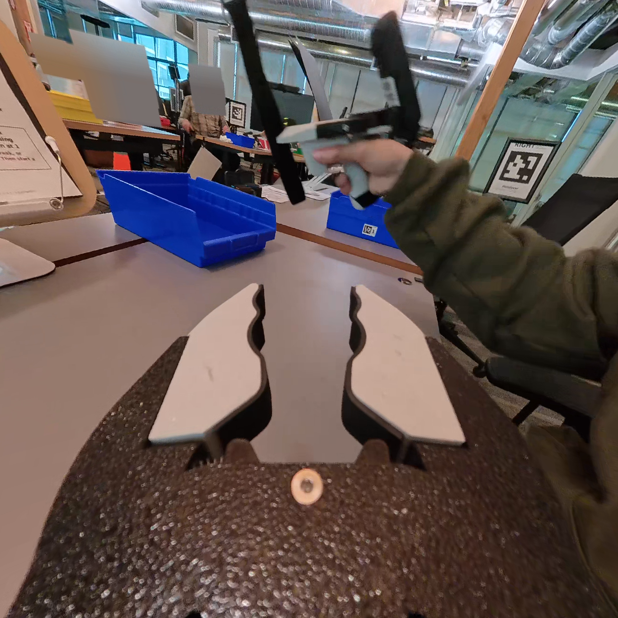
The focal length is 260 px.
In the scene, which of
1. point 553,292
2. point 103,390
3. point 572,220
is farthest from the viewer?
point 572,220

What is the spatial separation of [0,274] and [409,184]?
1.774 ft

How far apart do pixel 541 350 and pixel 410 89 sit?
36.6 cm

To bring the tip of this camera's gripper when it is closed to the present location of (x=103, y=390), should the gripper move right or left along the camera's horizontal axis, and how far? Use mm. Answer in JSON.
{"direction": "left", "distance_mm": 190}

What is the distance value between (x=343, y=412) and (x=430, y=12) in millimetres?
6081

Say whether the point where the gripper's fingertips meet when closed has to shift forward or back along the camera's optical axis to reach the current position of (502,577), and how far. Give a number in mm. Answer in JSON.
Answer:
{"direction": "back", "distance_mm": 104}

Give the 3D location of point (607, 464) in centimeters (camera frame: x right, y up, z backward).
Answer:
(24.0, -12.5, -20.8)

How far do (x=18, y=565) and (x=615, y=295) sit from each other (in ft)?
1.810

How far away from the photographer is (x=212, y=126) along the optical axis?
11.327 ft

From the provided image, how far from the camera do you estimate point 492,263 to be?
0.329 m

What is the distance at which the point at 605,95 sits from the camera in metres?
3.224

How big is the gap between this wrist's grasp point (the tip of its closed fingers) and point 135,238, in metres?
0.532

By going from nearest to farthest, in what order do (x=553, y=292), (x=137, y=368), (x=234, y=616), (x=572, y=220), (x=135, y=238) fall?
(x=234, y=616)
(x=137, y=368)
(x=553, y=292)
(x=135, y=238)
(x=572, y=220)

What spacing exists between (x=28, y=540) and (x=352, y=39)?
269.51 inches

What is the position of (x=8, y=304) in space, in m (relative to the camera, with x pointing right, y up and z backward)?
(-0.352, 0.005, -0.304)

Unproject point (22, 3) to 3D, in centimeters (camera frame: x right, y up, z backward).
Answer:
(-462.1, 492.6, -417.5)

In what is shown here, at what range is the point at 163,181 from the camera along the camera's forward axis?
0.615 m

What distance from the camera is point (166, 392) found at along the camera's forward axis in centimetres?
7.1

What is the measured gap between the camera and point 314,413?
10.43 inches

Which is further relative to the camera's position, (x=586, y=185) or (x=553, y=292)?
(x=586, y=185)

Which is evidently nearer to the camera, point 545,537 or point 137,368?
point 545,537

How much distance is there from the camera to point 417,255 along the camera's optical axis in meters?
0.370

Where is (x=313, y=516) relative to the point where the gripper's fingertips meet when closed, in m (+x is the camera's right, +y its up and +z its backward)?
(0.001, -0.047, 0.098)

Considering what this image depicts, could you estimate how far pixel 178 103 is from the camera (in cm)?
359.2

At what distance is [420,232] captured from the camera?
1.144 feet

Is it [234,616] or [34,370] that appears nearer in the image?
[234,616]

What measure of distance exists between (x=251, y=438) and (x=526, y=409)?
122.3 cm
